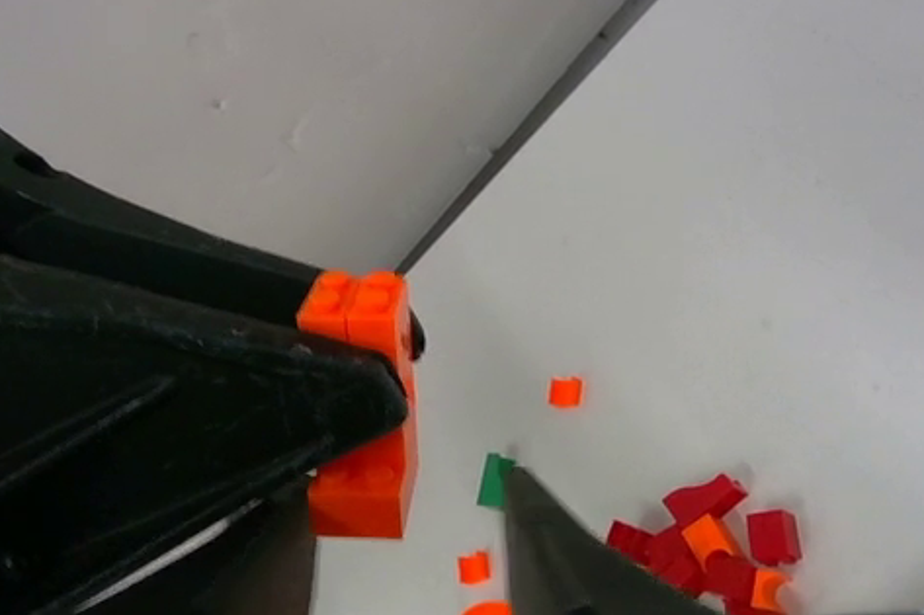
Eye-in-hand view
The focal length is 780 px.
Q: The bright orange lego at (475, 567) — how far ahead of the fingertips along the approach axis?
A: Approx. 12.6 centimetres.
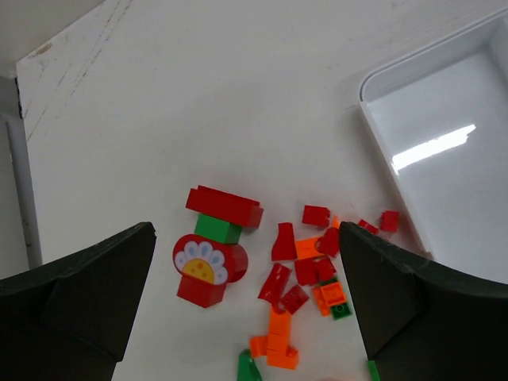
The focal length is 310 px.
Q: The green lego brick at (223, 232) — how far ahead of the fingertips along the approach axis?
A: Approx. 6.2 centimetres.
